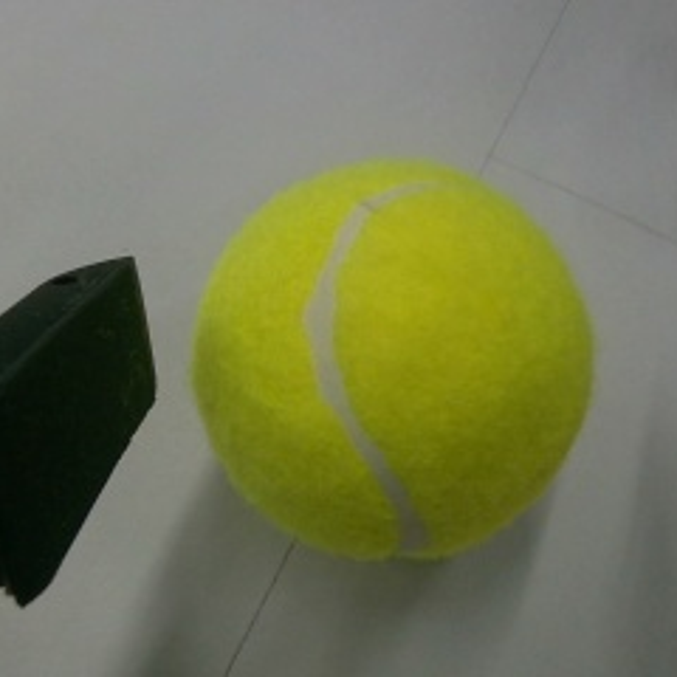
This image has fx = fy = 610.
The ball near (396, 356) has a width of 5.8 cm.
